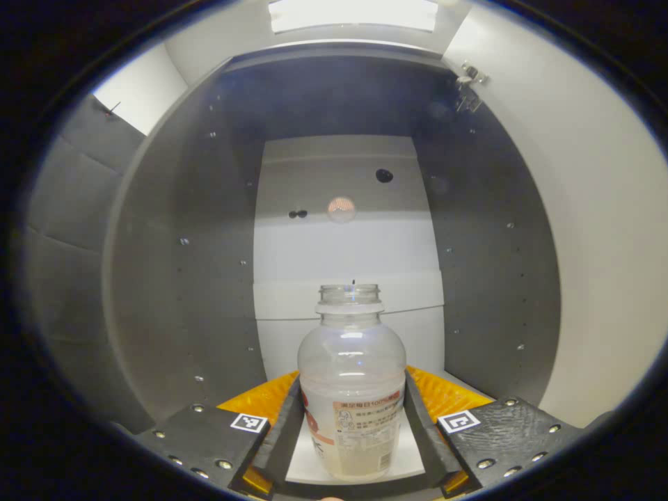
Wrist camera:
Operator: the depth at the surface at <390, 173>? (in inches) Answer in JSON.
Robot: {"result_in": 18.7}
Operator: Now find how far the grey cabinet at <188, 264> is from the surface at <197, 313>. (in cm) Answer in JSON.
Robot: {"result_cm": 6.5}
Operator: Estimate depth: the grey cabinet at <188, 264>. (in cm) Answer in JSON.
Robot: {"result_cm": 21.4}
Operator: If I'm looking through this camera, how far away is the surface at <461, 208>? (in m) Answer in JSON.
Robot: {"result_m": 0.315}
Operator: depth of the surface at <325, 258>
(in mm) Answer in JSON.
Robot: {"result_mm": 429}
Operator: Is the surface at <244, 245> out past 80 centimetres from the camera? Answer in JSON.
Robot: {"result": false}
